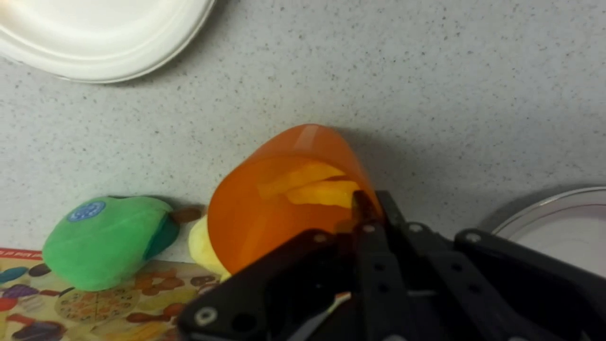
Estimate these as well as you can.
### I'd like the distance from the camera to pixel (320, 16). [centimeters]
19.9 centimeters.

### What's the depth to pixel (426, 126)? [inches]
8.9 inches.

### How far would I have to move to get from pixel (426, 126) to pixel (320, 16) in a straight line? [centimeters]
9.5 centimeters.

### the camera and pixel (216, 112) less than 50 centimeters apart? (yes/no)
Yes.

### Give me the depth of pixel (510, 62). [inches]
8.1 inches.

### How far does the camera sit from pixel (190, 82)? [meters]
0.219 meters.

